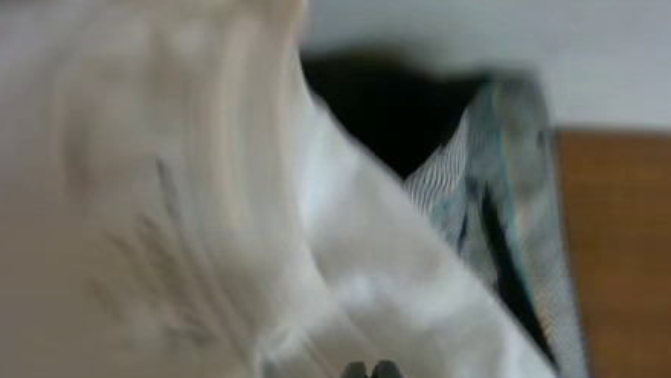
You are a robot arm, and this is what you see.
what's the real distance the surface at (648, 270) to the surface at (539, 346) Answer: approx. 11.3 cm
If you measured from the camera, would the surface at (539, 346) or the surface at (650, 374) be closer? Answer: the surface at (539, 346)
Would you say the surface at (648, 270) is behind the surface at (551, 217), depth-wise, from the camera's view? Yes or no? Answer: yes
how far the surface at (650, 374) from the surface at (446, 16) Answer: approx. 19.8 cm
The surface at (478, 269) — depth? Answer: approx. 18.3 cm
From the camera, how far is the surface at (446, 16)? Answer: approx. 19.1 cm
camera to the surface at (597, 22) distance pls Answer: approx. 19.0 cm
